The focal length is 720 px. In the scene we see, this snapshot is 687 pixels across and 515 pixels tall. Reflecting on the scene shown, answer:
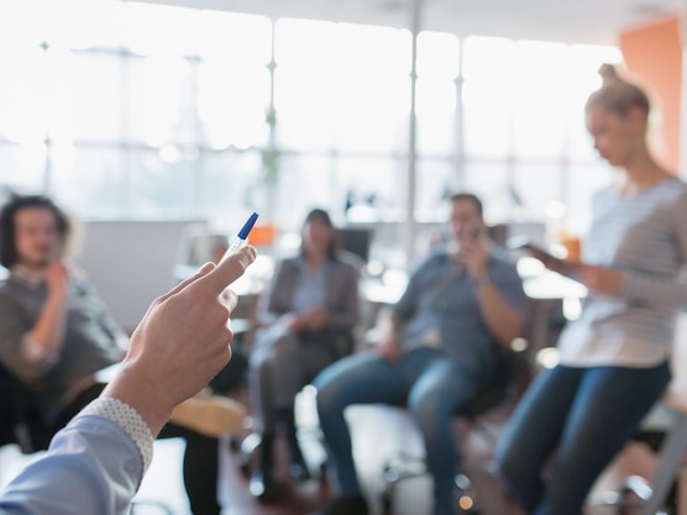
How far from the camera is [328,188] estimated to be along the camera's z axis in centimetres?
855

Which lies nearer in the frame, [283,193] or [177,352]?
[177,352]

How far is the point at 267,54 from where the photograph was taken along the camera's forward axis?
7367 millimetres

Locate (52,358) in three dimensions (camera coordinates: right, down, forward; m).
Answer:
(-0.87, 0.30, 2.16)

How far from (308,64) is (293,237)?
10.00ft

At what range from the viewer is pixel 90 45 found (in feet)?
23.0

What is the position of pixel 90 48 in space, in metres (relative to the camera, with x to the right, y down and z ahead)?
(-2.50, -2.07, 7.11)

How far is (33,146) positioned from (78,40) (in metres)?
1.07

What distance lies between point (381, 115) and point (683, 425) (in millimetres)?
6971

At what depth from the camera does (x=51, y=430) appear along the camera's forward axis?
205cm

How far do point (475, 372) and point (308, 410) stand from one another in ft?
5.58

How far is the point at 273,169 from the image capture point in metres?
6.77

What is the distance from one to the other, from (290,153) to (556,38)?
377 cm

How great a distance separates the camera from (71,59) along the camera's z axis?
6789mm

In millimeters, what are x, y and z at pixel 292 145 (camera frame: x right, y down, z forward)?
(-568, -1244, 7991)

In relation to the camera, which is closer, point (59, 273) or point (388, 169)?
point (59, 273)

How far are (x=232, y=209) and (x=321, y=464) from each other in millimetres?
4078

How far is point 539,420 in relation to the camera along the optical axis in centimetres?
192

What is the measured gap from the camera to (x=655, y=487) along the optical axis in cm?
210

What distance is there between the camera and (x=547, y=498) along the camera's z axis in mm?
1825

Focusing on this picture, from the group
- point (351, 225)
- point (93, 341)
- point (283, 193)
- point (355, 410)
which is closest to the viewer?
point (93, 341)

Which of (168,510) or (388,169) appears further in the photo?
(388,169)

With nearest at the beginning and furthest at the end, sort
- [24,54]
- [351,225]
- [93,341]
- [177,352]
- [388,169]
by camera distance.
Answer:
[177,352] → [93,341] → [351,225] → [24,54] → [388,169]
